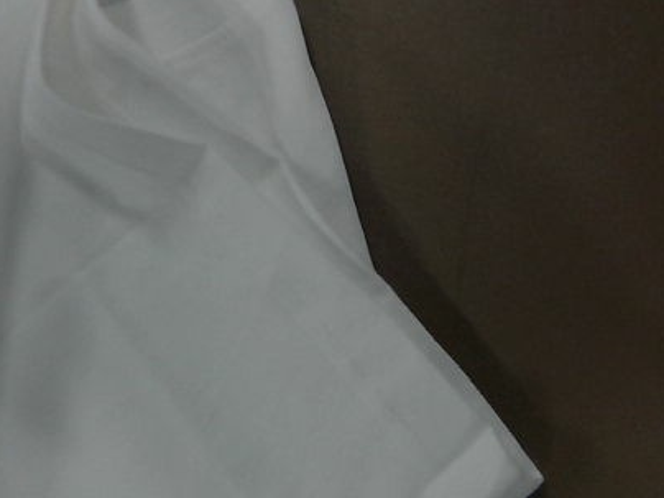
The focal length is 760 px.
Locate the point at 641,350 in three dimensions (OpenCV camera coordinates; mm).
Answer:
(84, 28, 207)

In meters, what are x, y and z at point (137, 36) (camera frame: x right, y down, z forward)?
(-0.059, -0.064, 0.228)

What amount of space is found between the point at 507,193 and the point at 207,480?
0.395 feet

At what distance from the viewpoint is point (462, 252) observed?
216 mm

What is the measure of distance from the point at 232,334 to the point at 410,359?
2.06 inches

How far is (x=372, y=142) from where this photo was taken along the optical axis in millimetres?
221

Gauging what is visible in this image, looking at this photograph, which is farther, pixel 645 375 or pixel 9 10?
pixel 9 10

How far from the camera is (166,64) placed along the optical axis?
225 mm

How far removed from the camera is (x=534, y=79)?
0.21 meters

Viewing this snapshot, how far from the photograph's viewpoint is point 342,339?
8.56 inches

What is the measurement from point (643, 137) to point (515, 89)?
0.04 metres

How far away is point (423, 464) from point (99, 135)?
0.13 m

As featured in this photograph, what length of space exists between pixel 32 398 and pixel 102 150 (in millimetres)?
79

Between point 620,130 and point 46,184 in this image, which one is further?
point 46,184

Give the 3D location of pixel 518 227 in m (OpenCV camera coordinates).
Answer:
(0.052, -0.006, 0.213)

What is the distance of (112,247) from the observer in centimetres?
23.1

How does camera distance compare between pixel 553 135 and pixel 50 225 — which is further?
pixel 50 225

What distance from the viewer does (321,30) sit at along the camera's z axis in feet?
0.73

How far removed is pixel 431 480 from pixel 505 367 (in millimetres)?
38

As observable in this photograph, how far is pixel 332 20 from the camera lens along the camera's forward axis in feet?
0.73

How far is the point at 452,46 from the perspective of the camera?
21.7cm
